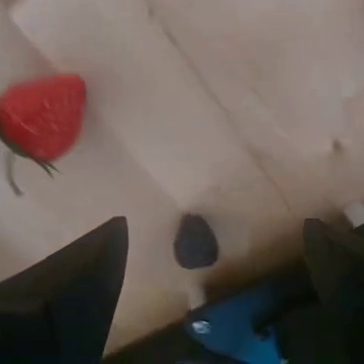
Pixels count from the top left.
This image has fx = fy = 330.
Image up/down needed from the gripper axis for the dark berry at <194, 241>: down
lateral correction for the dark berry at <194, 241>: left
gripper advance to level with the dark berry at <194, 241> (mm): 64
